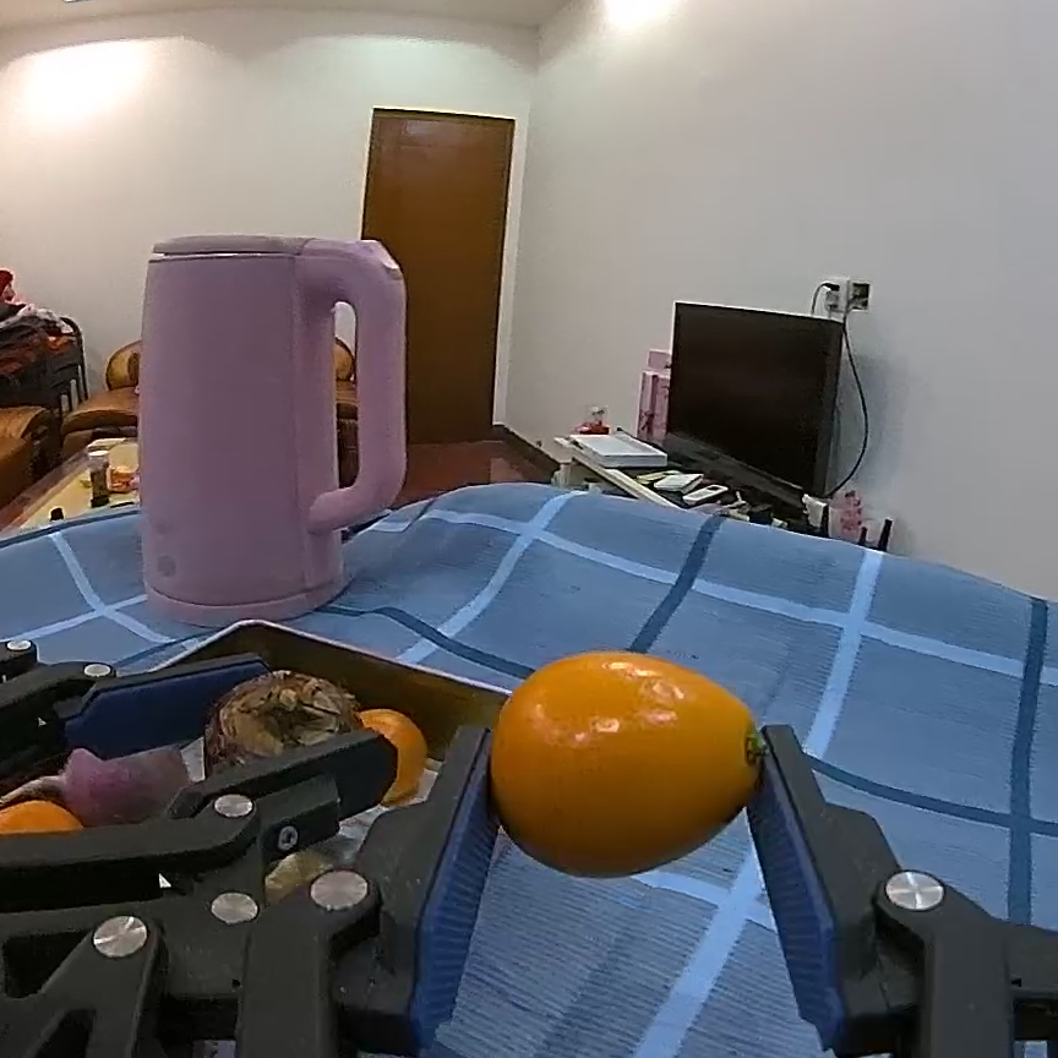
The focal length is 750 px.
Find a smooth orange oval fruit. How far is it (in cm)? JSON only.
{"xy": [620, 761], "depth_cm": 10.0}
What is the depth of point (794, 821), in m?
0.09
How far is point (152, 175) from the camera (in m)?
3.29
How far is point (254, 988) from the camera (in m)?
0.06
